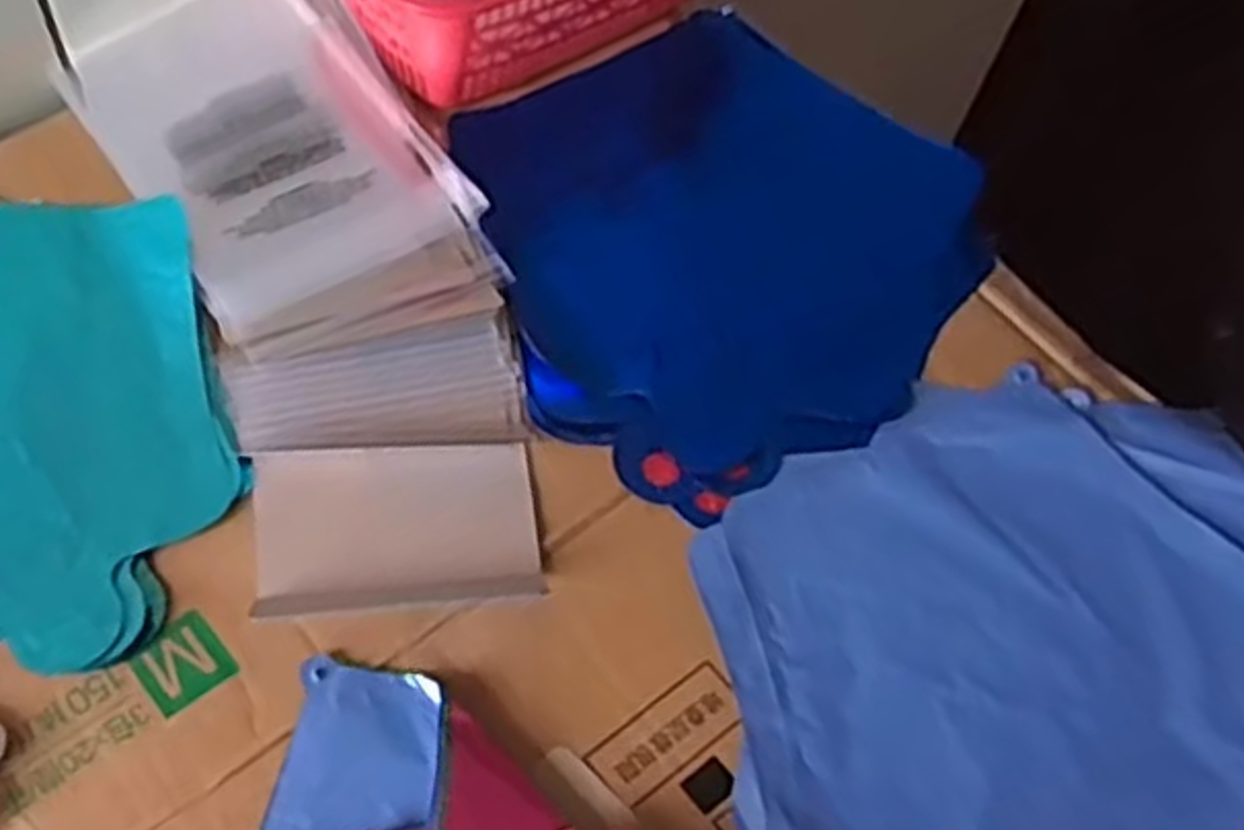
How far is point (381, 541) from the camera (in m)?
0.489
